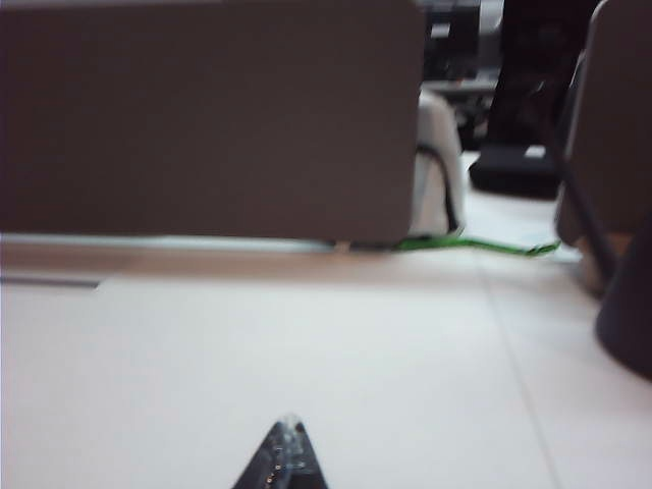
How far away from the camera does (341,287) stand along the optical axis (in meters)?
0.615

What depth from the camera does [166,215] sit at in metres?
0.708

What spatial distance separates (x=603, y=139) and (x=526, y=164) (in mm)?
397

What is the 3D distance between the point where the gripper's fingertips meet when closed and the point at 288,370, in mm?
377

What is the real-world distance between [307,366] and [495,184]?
2.290 feet

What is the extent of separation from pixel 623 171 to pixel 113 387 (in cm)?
66.2

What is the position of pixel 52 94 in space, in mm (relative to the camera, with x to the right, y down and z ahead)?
(-389, -208, 648)

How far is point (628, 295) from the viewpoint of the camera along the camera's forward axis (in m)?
0.459

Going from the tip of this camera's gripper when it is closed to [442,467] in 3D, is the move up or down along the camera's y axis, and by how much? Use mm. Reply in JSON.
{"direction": "down", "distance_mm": 133}

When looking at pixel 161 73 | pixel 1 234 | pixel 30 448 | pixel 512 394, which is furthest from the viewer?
pixel 1 234

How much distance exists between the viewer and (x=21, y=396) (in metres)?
0.429

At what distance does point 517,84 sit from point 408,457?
2.956 metres

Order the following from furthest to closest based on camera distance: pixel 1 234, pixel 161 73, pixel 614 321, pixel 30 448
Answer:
pixel 1 234 → pixel 161 73 → pixel 614 321 → pixel 30 448

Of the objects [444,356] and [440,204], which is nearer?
[444,356]

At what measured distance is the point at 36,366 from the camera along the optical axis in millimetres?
472

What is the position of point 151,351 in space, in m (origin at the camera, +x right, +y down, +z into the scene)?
(-0.191, 0.115, 0.492)

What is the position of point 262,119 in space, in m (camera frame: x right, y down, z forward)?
(-0.094, -0.168, 0.630)

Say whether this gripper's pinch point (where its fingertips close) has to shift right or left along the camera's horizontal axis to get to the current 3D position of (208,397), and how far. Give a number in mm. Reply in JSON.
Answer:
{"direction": "left", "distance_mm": 104}

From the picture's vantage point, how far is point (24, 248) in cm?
74.8

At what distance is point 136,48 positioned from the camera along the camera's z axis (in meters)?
0.611

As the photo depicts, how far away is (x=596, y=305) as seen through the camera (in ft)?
1.856

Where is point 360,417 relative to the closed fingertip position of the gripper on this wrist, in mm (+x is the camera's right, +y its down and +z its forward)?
(33, 113, 305)

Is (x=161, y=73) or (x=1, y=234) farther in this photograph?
(x=1, y=234)

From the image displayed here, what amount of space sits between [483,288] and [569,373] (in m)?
0.173

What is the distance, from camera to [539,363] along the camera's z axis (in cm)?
46.5

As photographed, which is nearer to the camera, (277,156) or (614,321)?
(614,321)

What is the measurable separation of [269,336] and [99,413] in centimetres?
17.6
